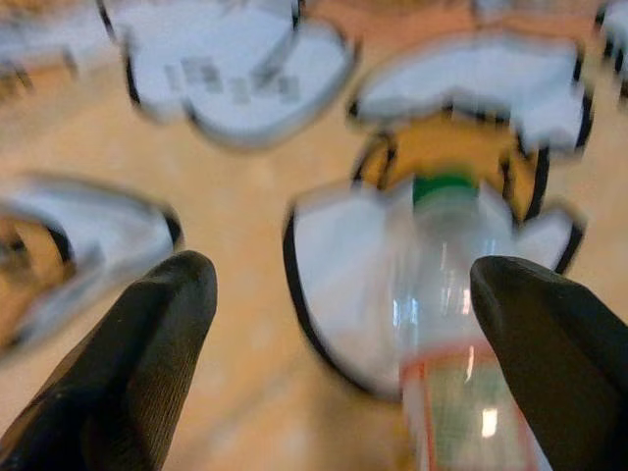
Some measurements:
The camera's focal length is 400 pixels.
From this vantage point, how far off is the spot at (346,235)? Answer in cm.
~20.0 cm

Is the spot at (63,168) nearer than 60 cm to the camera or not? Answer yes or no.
yes

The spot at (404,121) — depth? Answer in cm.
~25.2 cm

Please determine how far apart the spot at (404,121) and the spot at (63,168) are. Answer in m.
~0.217 m

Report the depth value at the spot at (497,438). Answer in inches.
~5.2 in

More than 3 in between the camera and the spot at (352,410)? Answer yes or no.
yes

